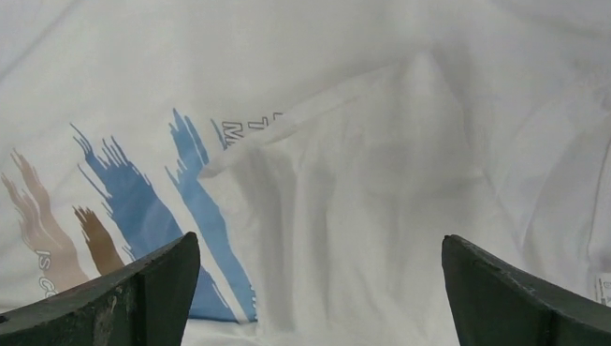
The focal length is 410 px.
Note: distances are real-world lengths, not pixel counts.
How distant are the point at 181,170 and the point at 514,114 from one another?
0.194 metres

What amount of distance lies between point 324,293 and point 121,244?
148 millimetres

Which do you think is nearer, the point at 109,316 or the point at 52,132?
the point at 109,316

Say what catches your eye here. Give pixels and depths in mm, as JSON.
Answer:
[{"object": "blue strokes", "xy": [135, 203], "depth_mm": 276}]

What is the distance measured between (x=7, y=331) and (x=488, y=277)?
103 mm

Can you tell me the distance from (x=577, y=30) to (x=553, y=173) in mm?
67

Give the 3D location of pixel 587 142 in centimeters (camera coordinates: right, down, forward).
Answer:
(13.3, -1.5, 18.2)

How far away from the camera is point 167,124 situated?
0.259m

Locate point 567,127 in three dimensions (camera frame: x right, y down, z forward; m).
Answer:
(0.125, -0.021, 0.184)

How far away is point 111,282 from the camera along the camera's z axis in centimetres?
9.9

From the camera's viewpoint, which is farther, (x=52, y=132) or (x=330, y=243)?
(x=52, y=132)

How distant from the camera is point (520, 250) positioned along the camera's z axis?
0.648ft

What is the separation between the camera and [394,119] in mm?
211

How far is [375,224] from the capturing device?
222mm

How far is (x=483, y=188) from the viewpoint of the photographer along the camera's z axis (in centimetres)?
20.0

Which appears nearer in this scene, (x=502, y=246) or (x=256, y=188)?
(x=502, y=246)

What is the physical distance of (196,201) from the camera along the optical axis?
259 mm

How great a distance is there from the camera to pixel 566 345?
6.8 centimetres
